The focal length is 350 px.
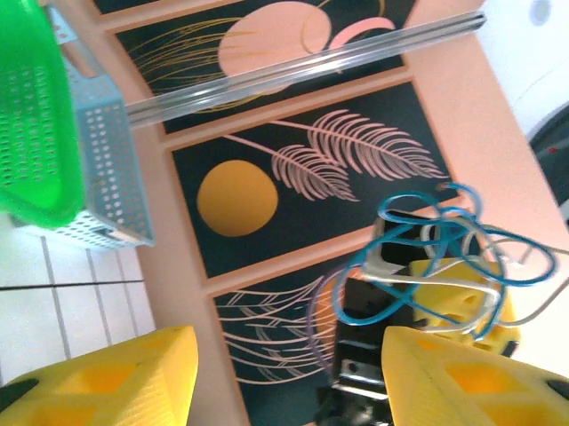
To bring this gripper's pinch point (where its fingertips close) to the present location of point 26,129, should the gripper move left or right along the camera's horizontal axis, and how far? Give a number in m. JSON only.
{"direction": "left", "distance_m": 0.246}

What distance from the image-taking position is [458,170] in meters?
0.822

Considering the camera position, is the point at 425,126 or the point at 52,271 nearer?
the point at 52,271

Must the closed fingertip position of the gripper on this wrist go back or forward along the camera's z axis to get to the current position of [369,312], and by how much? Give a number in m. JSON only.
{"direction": "forward", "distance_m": 0.130}

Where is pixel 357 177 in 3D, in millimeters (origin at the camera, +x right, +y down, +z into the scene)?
(174, -86, 816)

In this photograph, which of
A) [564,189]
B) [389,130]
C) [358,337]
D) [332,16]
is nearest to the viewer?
[358,337]

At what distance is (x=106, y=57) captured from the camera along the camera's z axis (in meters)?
0.633

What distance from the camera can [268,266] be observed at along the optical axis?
0.778 meters

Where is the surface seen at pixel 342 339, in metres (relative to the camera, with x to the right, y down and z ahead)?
(0.037, 0.076, 0.214)

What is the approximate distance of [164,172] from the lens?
80.8 cm

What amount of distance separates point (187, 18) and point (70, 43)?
8.00 inches

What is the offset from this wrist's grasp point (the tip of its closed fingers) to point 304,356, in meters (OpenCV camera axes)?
(0.045, 0.267, 0.653)

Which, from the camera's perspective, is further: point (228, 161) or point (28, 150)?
point (228, 161)

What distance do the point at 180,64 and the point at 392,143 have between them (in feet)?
1.648

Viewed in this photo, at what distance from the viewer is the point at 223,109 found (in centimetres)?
83.7

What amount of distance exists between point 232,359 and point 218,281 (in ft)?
0.546

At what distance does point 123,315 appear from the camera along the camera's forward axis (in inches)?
22.02

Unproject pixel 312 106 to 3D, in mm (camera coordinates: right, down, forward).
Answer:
(71, -260, 843)

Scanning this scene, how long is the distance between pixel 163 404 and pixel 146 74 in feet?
2.515

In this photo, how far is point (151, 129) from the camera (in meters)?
0.823

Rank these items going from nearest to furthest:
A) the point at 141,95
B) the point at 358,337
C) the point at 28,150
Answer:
the point at 358,337 < the point at 28,150 < the point at 141,95

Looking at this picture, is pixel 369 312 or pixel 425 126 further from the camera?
pixel 425 126

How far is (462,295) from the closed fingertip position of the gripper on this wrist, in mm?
109

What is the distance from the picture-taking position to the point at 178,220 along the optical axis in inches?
31.03

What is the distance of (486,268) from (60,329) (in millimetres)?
427

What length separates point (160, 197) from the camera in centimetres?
79.6

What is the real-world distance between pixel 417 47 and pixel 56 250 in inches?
34.83
